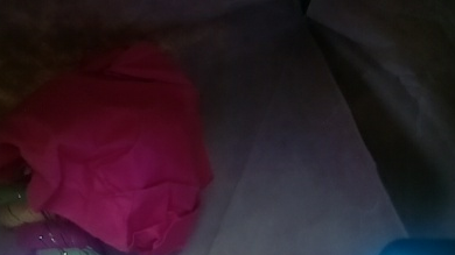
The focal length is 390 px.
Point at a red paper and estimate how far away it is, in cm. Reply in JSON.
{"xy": [107, 136], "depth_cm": 9.0}
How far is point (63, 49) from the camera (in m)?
0.12
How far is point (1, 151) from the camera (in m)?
0.09
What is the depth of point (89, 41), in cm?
12.2
